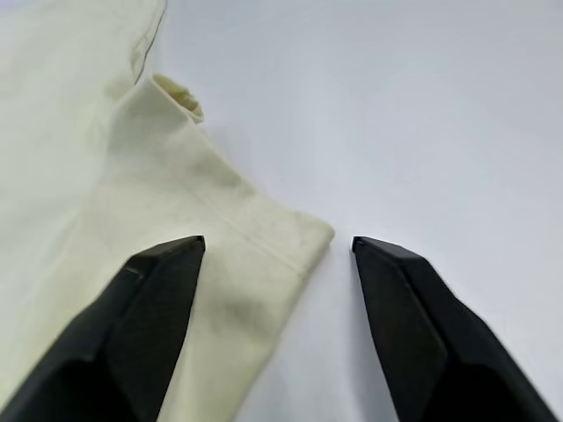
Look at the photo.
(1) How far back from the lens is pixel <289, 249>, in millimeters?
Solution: 98 millimetres
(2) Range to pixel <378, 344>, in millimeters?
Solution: 78 millimetres
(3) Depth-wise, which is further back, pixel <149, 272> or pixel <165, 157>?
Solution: pixel <165, 157>
